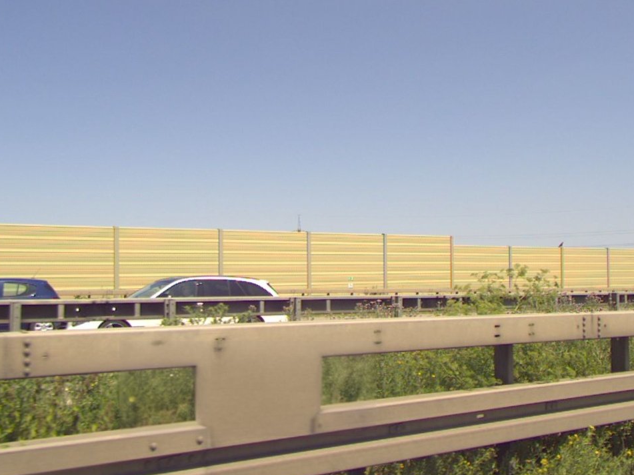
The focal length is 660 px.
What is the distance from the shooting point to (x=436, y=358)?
581cm

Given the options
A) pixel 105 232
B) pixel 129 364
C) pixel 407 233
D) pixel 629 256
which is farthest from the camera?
pixel 629 256

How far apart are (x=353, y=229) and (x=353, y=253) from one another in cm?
123

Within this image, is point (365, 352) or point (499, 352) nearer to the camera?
point (365, 352)

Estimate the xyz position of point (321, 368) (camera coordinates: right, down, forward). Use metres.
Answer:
(0.03, 0.97, 5.07)

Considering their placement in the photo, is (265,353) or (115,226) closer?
(265,353)

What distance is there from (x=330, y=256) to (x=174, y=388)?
2989 cm

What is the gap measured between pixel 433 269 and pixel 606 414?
34121 mm

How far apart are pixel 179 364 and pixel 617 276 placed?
5057cm

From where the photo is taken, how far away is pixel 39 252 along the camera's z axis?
25736 mm

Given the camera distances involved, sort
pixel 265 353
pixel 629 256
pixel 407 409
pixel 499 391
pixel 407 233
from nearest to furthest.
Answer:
pixel 265 353
pixel 407 409
pixel 499 391
pixel 407 233
pixel 629 256

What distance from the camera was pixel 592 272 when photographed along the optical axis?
46.8 m

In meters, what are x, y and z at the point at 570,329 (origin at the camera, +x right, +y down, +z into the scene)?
(1.77, 0.63, 4.78)

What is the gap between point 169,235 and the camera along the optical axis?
95.2 ft

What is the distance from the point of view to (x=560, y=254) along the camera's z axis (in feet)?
147

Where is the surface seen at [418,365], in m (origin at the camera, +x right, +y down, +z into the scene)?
(0.76, 0.93, 5.02)

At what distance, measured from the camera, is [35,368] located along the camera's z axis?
265 cm

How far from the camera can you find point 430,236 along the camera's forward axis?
38.3m

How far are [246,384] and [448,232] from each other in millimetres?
35696

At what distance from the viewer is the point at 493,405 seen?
4.03 m

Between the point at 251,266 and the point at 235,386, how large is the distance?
27.3 meters

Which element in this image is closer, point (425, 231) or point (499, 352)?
point (499, 352)

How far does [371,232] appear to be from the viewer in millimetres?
35842
